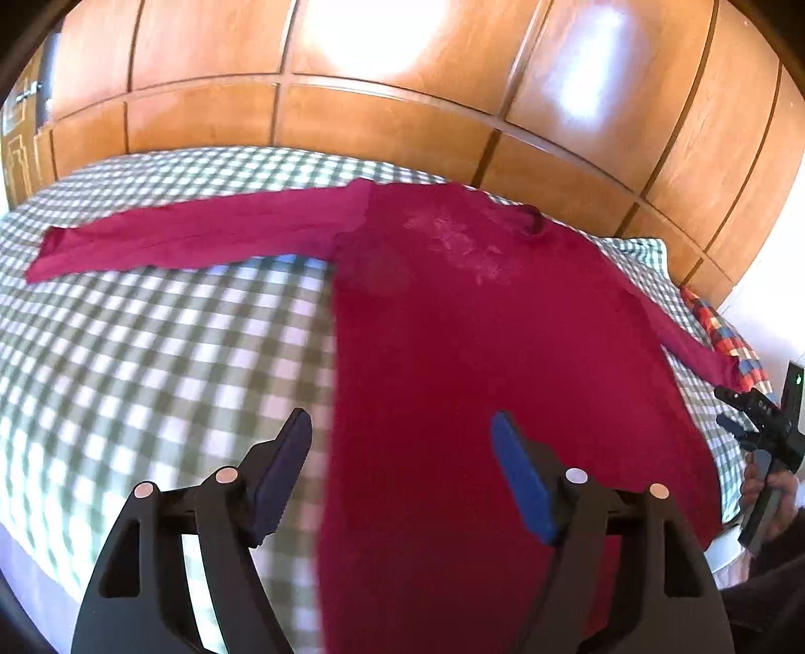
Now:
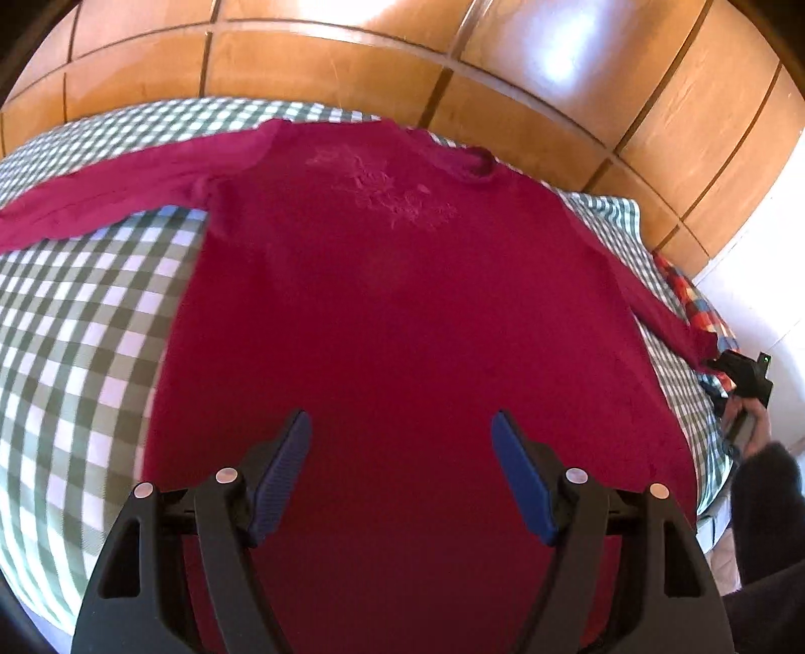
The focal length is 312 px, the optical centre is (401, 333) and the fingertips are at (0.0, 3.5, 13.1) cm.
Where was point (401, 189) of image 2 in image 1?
[479, 250]
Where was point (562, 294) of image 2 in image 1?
[604, 332]
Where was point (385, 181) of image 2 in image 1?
[467, 244]
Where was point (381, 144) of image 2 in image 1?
[456, 208]
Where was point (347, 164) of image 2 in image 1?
[436, 228]
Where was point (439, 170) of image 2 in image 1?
[504, 231]
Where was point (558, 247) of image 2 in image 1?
[599, 293]
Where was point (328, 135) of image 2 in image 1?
[410, 197]
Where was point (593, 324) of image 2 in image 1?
[629, 355]
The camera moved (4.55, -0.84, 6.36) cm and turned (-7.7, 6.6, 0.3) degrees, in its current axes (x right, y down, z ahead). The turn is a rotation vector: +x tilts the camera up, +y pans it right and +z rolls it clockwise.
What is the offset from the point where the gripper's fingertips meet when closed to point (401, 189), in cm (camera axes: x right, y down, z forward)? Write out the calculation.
Same point in image 1: (479, 250)
Lens distortion: too large to triangulate
Depth ≈ 23.5 cm
Right of the camera ≈ 0.0 cm
Down from the camera ≈ -11.8 cm
From the fingertips = (right, down, depth) - fingertips = (0.0, -11.8, 23.5) - (0.0, 3.5, 13.1) = (0.0, -15.3, 10.4) cm
Is that point where the fingertips would close? no
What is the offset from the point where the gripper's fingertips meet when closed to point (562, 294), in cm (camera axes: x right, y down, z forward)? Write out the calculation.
Same point in image 1: (604, 332)
Lens distortion: too large to triangulate
Depth ≈ 24.4 cm
Right of the camera ≈ 14.1 cm
Down from the camera ≈ -3.4 cm
From the fingertips = (right, down, depth) - fingertips = (14.1, -3.4, 24.4) - (0.0, 3.5, 13.1) = (14.1, -6.9, 11.3) cm
Is that point where the fingertips would close? no
